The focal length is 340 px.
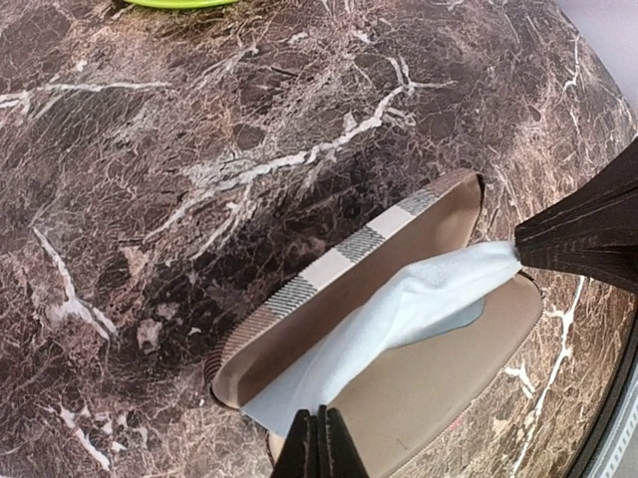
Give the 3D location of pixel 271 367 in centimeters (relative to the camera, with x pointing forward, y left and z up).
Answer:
(12.2, 1.5, -4.8)

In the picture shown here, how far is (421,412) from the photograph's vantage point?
126mm

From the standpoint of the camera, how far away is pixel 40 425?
0.12 meters

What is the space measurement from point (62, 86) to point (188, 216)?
0.384 feet

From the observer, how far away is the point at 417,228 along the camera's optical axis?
13.4cm

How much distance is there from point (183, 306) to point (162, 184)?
2.38 inches

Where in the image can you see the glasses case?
(328, 270)

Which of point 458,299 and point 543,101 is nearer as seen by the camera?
point 458,299

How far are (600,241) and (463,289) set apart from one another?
58 millimetres

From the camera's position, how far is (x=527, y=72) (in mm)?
254

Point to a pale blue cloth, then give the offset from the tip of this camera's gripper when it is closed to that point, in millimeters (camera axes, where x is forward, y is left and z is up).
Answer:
(409, 305), offset (24, -33, 31)

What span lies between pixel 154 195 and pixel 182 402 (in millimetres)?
102

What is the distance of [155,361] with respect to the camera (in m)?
0.14

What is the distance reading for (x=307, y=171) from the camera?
0.585 feet

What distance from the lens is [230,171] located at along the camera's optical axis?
0.17 m

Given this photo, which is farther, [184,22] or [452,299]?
[184,22]

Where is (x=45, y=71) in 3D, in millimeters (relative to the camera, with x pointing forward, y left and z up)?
(147, 162, 103)

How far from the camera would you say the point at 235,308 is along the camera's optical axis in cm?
15.8

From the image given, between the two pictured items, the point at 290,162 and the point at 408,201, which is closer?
the point at 408,201
